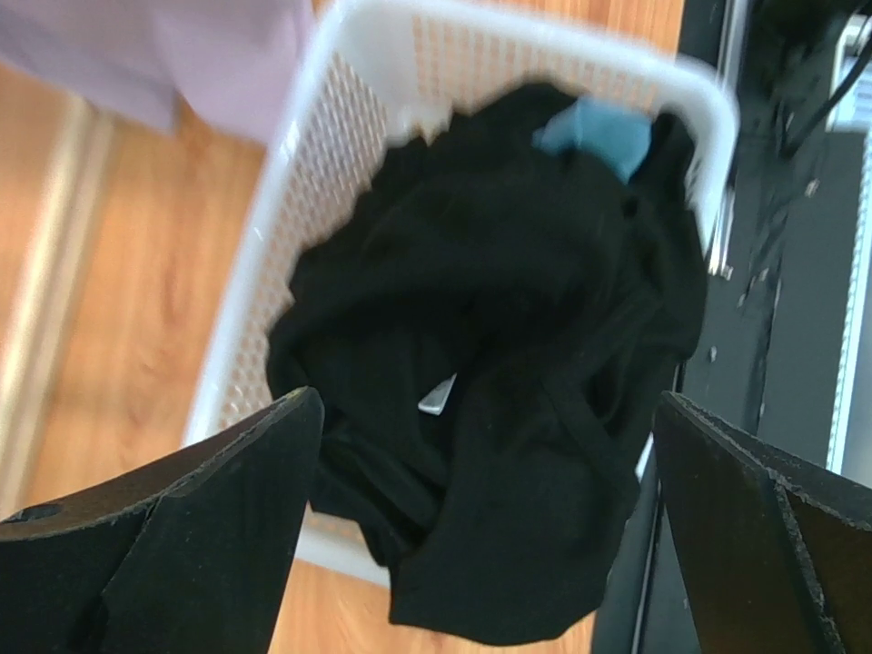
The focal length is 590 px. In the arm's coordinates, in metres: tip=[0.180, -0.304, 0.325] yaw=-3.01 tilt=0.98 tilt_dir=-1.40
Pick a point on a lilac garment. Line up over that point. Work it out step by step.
Lilac garment: pixel (137, 53)
Spot straight below the gripper: (501, 403)
Error right in the picture ~ -0.262 m
Error up in the picture ~ 0.237 m
Picture right, in the arm's axes = (cos(yaw), sin(yaw)) = (cos(-3.01), sin(-3.01)) = (-0.991, -0.131)
Picture up, in the arm's axes = (-sin(yaw), cos(yaw)) = (0.131, -0.991)
Move = error right * picture right + error up * picture up = -0.262 * (-0.991, -0.131) + 0.237 * (0.131, -0.991) = (0.291, -0.201) m
Goal = tip + move = (0.180, -0.304) + (0.291, -0.201) = (0.471, -0.505) m
Distance to move = sqrt(0.291**2 + (-0.201)**2) = 0.354 m
Already lined up (within 0.02 m)? 0.354 >= 0.02, so no
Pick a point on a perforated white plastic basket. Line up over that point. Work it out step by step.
Perforated white plastic basket: pixel (407, 57)
Spot straight below the gripper: (501, 403)
Error right in the picture ~ -0.073 m
Error up in the picture ~ 0.234 m
Picture right, in the arm's axes = (cos(yaw), sin(yaw)) = (cos(-3.01), sin(-3.01)) = (-0.991, -0.131)
Picture up, in the arm's axes = (-sin(yaw), cos(yaw)) = (0.131, -0.991)
Move = error right * picture right + error up * picture up = -0.073 * (-0.991, -0.131) + 0.234 * (0.131, -0.991) = (0.103, -0.222) m
Goal = tip + move = (0.180, -0.304) + (0.103, -0.222) = (0.283, -0.526) m
Distance to move = sqrt(0.103**2 + (-0.222)**2) = 0.245 m
Already lined up (within 0.02 m)? 0.245 >= 0.02, so no
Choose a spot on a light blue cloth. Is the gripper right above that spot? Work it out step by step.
Light blue cloth: pixel (597, 128)
Spot straight below the gripper: (501, 403)
Error right in the picture ~ 0.050 m
Error up in the picture ~ 0.160 m
Picture right, in the arm's axes = (cos(yaw), sin(yaw)) = (cos(-3.01), sin(-3.01)) = (-0.991, -0.131)
Picture up, in the arm's axes = (-sin(yaw), cos(yaw)) = (0.131, -0.991)
Move = error right * picture right + error up * picture up = 0.050 * (-0.991, -0.131) + 0.160 * (0.131, -0.991) = (-0.029, -0.165) m
Goal = tip + move = (0.180, -0.304) + (-0.029, -0.165) = (0.151, -0.469) m
Distance to move = sqrt((-0.029)**2 + (-0.165)**2) = 0.168 m
Lined up (within 0.02 m)? 0.168 >= 0.02, so no
